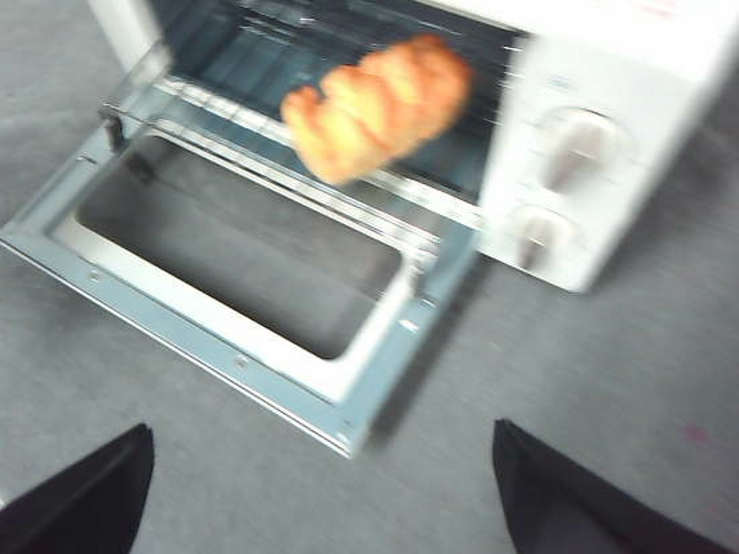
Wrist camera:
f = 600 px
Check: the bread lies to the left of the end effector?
No.
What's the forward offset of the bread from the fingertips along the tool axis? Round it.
25 cm.
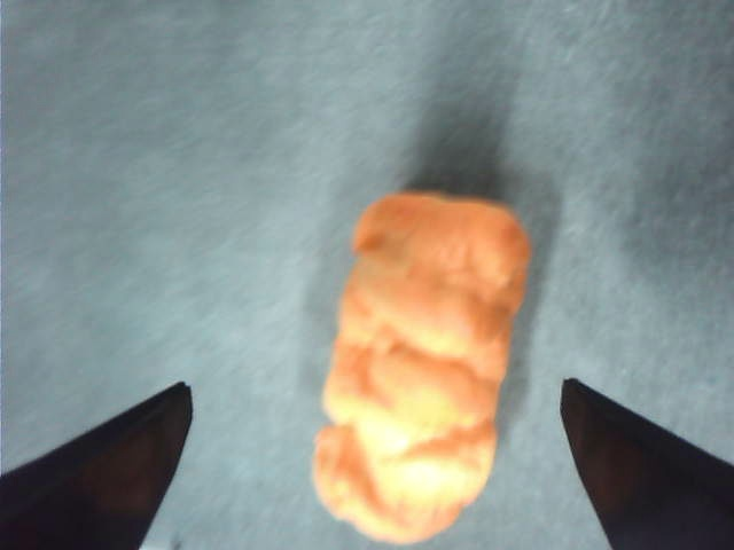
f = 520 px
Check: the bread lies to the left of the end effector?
No.
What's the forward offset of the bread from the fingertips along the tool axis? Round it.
3 cm.
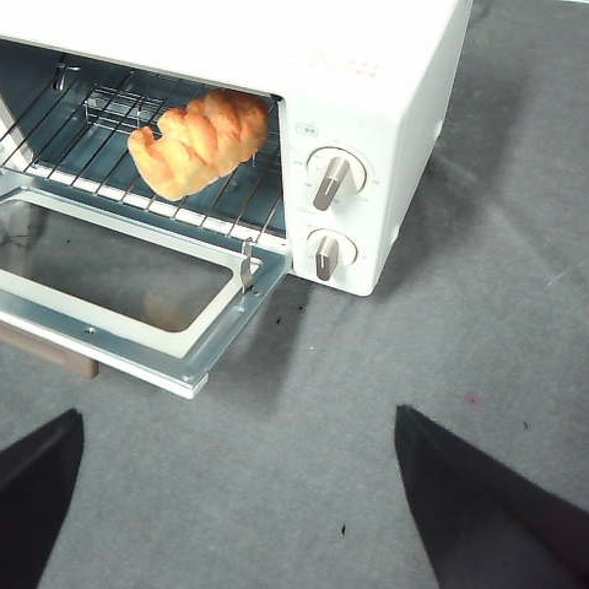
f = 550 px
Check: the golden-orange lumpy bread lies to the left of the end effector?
Yes.
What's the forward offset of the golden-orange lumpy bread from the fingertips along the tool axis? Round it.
29 cm.
